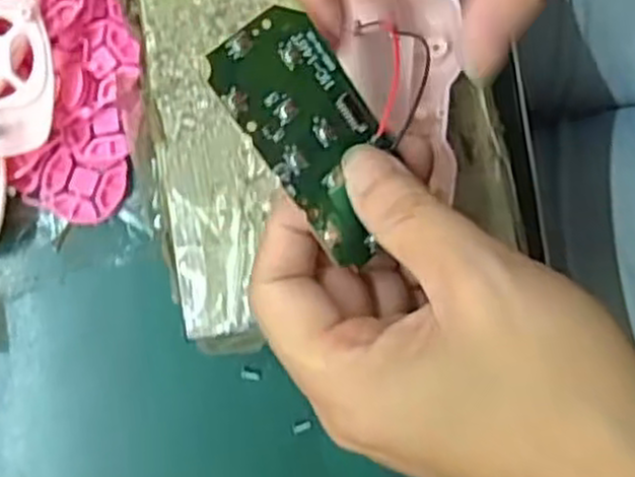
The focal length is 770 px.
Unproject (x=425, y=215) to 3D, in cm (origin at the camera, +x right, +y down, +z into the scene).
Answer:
(2.8, -0.6, 19.9)

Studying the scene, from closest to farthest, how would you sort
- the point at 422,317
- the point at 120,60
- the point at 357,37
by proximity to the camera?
the point at 422,317 → the point at 357,37 → the point at 120,60

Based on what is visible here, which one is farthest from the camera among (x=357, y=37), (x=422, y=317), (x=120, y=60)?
(x=120, y=60)

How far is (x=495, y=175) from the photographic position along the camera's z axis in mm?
269

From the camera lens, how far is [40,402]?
0.293 m

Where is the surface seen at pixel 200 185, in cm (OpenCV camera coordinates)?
(-4.1, -1.9, 27.1)

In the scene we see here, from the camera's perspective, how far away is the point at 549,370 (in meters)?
0.178

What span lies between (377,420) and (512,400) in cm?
3.1

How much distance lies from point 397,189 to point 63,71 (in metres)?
0.145

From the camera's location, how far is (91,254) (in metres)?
0.292

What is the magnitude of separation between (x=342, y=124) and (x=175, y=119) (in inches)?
3.15

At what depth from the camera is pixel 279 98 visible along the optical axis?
20.6cm

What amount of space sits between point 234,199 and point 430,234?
0.096 m

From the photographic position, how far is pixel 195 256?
10.57 inches

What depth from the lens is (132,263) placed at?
11.55 inches

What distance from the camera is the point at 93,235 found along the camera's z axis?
0.293 metres

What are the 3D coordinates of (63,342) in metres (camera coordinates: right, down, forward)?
(-0.095, 0.038, 0.293)

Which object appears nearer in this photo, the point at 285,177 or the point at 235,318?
the point at 285,177

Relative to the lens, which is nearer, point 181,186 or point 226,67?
point 226,67

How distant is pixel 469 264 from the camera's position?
0.186m

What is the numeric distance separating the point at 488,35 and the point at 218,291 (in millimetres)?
125

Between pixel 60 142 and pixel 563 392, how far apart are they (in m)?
0.200

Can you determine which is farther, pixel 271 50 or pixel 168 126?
pixel 168 126
